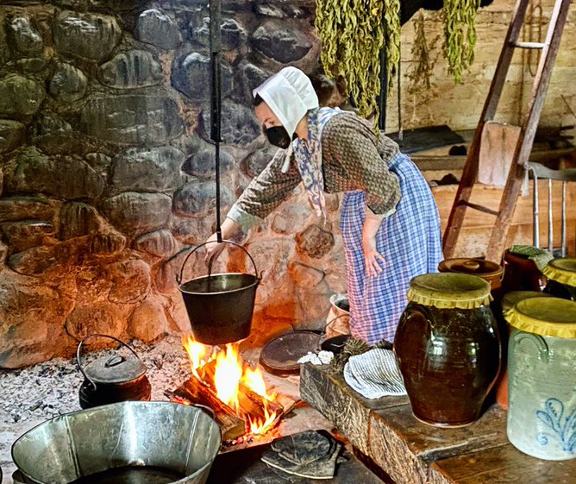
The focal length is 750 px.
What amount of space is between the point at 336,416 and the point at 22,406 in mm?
2176

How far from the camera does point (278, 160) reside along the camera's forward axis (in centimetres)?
328

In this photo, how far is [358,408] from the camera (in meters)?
1.84

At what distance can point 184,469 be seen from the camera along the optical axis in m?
1.93

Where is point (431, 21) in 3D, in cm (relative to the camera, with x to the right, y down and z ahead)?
(104, -160, 524)

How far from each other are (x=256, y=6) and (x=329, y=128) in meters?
1.24

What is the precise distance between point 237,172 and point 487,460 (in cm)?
269

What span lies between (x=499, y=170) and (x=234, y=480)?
3118 millimetres

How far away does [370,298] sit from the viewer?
10.7 feet

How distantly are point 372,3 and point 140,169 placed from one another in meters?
2.15

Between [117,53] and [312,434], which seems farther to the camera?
[117,53]

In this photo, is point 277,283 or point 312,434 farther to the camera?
point 277,283

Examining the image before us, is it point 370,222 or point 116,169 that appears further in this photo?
point 116,169

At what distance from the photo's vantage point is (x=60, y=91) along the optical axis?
11.9 feet

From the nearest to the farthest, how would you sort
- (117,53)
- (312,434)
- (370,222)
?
(312,434) < (370,222) < (117,53)

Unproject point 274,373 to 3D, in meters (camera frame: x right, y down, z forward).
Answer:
(-0.06, 0.67, 3.93)

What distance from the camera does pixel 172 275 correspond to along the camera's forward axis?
406 cm

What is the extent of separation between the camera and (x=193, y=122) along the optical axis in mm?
3905

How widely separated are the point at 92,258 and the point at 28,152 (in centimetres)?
62

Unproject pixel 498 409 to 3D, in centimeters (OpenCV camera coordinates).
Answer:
(49, 38, 173)

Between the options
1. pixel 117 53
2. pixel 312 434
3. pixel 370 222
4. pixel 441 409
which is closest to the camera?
pixel 441 409

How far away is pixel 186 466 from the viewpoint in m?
1.93

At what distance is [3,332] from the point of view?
12.5 ft
